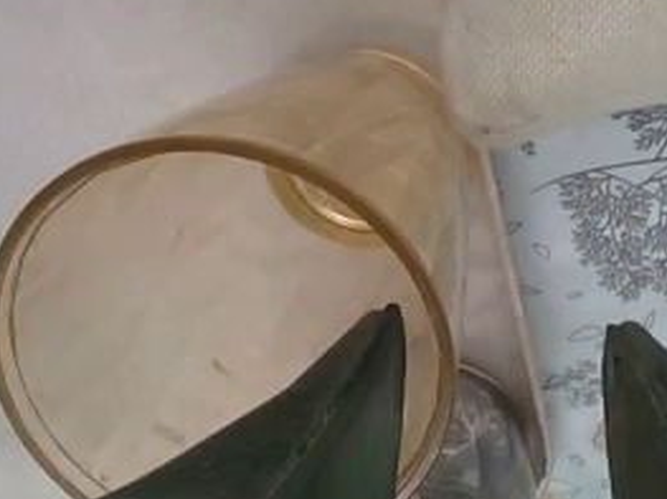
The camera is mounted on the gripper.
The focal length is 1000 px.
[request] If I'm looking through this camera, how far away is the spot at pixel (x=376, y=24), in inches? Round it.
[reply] 11 inches.
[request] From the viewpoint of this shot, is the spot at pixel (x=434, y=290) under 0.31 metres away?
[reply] Yes.
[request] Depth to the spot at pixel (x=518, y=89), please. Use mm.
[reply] 224 millimetres.
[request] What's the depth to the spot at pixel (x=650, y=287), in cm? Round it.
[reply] 30 centimetres.
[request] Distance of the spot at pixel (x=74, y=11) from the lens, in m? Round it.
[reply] 0.31 metres.
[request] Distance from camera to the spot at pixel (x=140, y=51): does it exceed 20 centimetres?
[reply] Yes.
